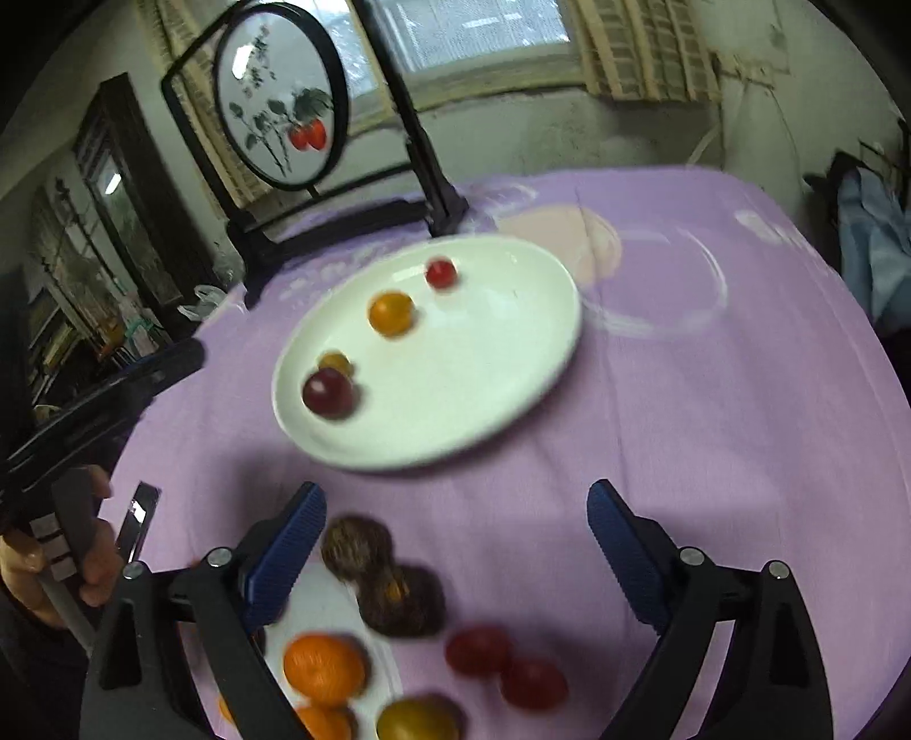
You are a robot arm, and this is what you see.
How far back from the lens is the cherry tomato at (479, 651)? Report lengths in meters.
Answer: 0.121 meters
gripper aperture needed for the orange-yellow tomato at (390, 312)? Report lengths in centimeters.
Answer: 3.8 centimeters
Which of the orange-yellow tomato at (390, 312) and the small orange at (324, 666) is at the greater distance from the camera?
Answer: The orange-yellow tomato
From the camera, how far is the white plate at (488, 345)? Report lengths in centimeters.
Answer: 26.6 centimeters
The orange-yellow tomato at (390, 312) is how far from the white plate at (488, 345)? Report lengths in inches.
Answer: 3.4 inches
